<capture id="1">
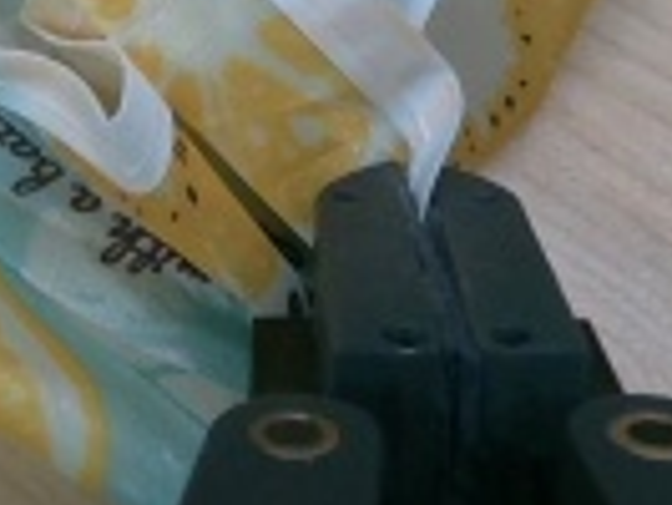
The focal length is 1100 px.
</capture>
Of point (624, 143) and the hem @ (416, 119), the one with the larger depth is point (624, 143).
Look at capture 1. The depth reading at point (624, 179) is 122 mm.
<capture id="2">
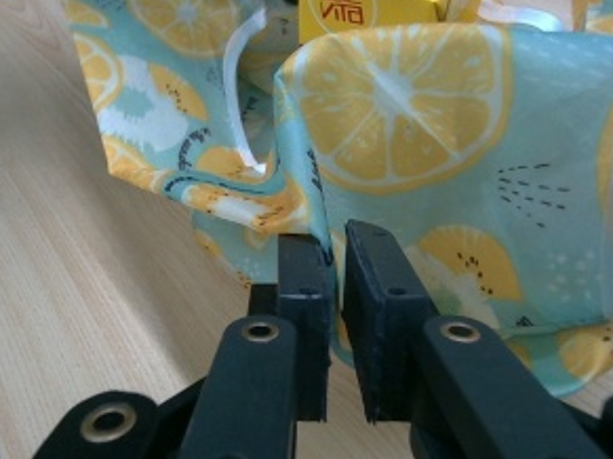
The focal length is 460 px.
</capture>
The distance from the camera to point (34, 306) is 202 mm.
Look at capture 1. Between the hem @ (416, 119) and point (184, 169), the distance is 21 mm.
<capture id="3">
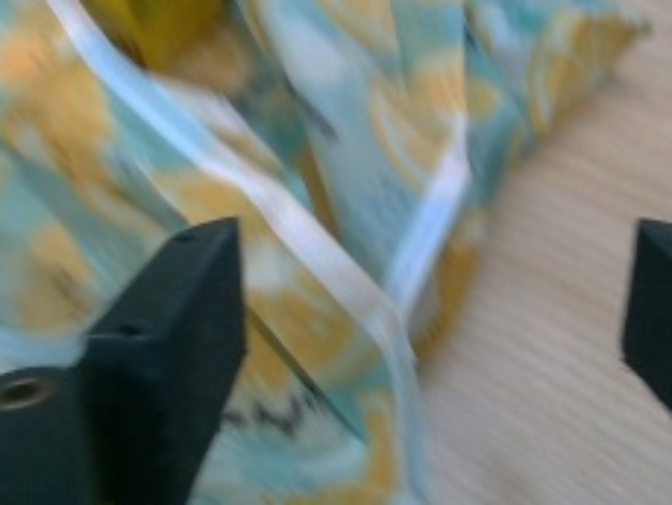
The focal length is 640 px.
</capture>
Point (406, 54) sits 162 mm from the camera.
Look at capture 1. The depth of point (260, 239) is 97 mm.
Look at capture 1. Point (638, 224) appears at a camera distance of 120 mm.
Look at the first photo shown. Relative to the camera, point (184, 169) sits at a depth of 97 mm.
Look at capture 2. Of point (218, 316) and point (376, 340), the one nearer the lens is point (376, 340).
